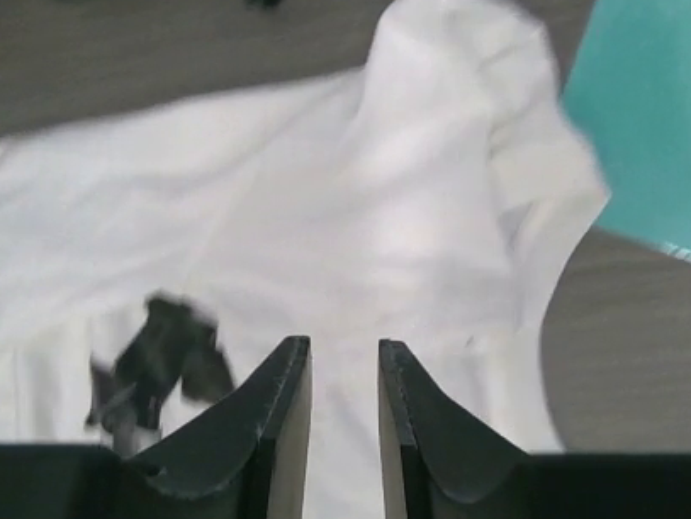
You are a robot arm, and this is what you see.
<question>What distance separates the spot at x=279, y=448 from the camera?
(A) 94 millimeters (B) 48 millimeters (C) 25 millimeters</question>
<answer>(A)</answer>
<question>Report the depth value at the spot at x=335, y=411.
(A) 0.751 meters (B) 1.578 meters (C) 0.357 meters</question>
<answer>(C)</answer>
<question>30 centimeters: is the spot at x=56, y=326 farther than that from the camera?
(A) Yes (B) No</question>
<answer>(A)</answer>
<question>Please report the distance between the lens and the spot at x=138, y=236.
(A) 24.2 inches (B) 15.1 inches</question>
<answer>(B)</answer>
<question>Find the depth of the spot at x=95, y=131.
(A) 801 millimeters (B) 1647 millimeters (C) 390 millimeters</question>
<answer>(C)</answer>
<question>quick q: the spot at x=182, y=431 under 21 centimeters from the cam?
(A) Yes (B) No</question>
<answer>(A)</answer>
